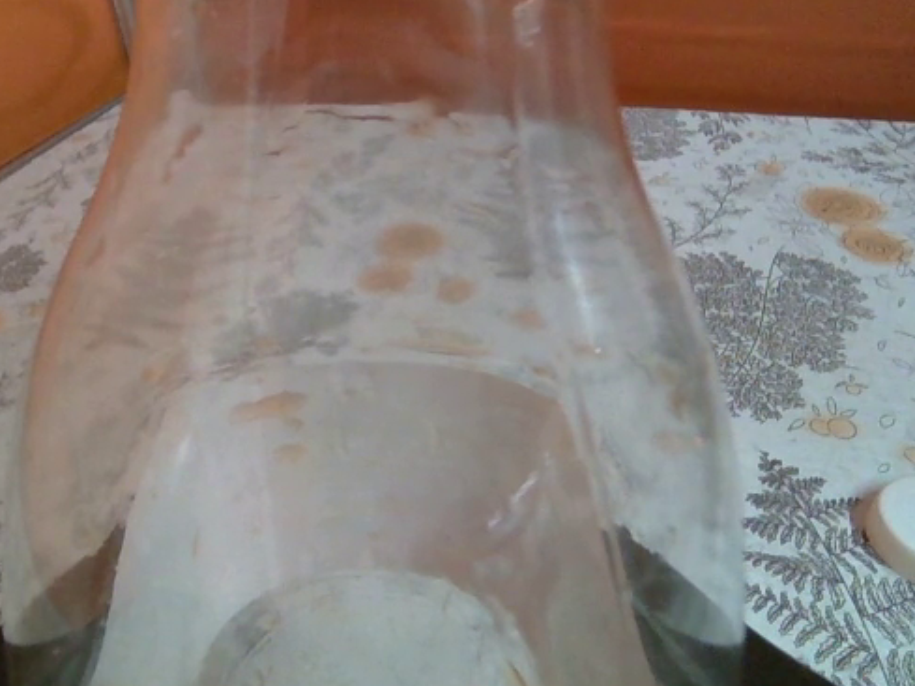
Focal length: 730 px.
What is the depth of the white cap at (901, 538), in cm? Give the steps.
True size: about 3.3 cm
Opposite edges: (901, 479), (901, 576)
Size in pixels = 576 - 479 = 97 px
Distance from the camera = focal length * true size / size in pixels = 730 * 3.3 / 97 = 24.8 cm
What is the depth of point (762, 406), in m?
0.290
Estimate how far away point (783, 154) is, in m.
0.454
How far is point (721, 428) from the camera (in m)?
0.282
